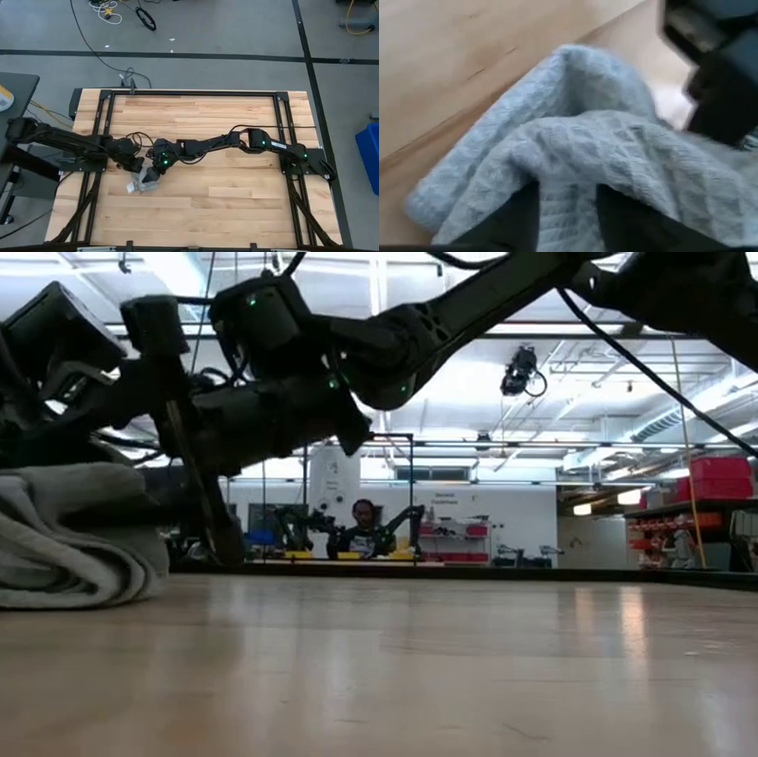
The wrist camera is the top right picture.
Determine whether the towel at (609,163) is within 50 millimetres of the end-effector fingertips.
Yes.
